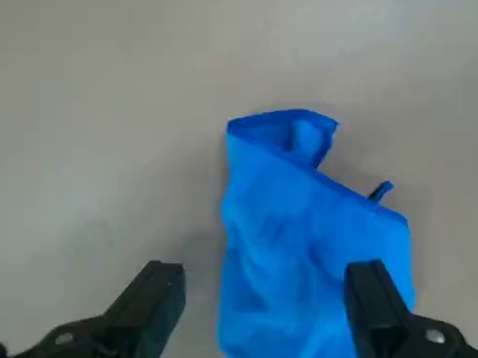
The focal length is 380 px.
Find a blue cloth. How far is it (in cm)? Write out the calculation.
Pixel: (298, 226)
Edges: (227, 244), (409, 244)
Size in pixels = 409 - 227 = 182 px
Actual size ~ 11.6 cm
Depth = focal length * actual size / size in pixels = 380 * 11.6 / 182 = 24.2 cm
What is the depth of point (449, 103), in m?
0.26
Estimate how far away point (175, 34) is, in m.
0.25
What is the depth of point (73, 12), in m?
0.25
